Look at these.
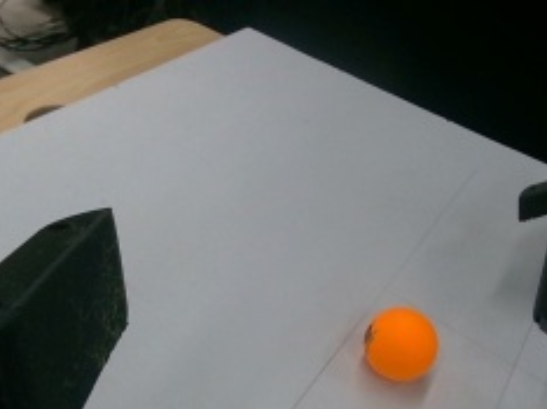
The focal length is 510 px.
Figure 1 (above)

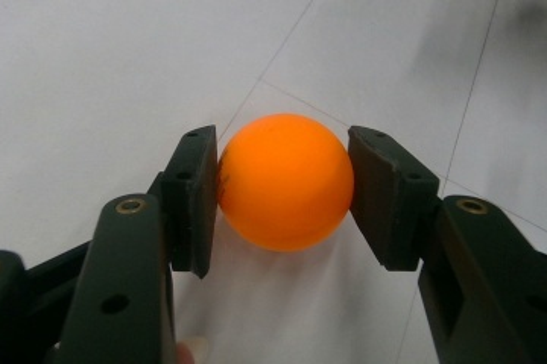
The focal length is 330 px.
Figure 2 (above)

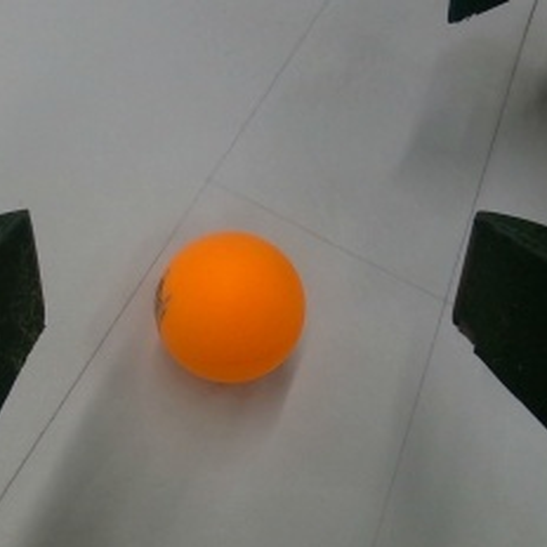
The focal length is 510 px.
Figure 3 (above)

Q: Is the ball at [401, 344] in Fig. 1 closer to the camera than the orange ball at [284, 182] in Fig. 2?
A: no
